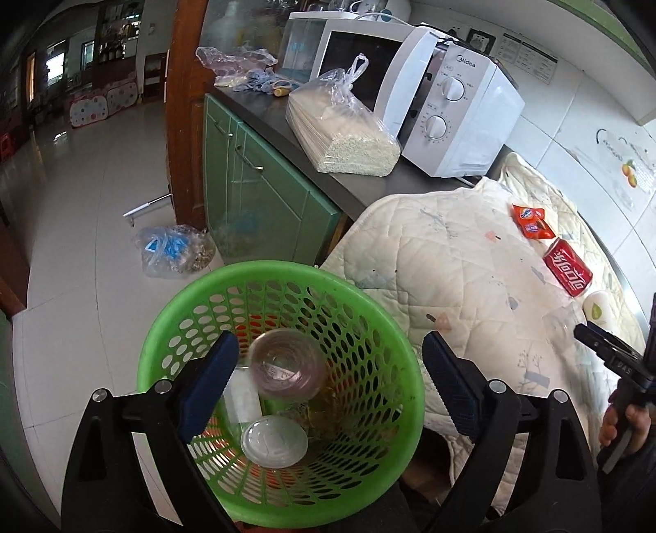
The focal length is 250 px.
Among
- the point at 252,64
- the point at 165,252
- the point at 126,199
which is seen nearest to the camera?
the point at 252,64

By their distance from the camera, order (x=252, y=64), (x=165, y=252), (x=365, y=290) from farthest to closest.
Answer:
(x=165, y=252) → (x=252, y=64) → (x=365, y=290)

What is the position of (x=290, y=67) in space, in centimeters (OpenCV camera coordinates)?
(-13.4, -64.9, 63.3)

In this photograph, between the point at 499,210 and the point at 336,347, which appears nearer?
the point at 336,347

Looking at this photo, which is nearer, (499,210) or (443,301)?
(443,301)

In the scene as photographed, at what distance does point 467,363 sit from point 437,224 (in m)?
0.24

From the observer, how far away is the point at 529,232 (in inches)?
15.25

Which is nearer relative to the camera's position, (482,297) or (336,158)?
(482,297)

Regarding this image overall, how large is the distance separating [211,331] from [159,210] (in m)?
1.27

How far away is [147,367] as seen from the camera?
6.32 inches

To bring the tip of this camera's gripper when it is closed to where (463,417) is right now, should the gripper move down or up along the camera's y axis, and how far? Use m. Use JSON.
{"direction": "down", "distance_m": 0.017}

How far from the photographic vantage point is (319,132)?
1.017 feet

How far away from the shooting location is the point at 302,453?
29.8 centimetres

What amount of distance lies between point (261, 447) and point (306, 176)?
42.7cm

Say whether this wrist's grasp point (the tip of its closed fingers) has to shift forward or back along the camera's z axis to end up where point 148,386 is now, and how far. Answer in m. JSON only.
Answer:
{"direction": "forward", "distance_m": 0.021}

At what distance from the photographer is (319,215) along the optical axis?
36.4cm

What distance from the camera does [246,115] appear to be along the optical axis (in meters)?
0.46

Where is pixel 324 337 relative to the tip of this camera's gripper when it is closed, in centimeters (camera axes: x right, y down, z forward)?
(-0.8, 6.3, 20.2)

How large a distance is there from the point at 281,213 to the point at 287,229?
32 millimetres

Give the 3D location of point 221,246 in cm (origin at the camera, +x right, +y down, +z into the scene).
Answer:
(-45.2, -7.6, 97.5)

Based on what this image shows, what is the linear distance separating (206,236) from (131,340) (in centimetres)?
60.1

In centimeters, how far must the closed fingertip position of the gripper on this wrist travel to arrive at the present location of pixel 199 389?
7.6

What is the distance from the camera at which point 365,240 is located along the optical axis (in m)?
0.28

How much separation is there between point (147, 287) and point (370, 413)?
3.392 ft

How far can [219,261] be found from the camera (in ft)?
3.50

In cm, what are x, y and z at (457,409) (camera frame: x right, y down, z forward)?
(4.5, 5.2, 7.1)

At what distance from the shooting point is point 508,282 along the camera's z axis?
26.4 centimetres
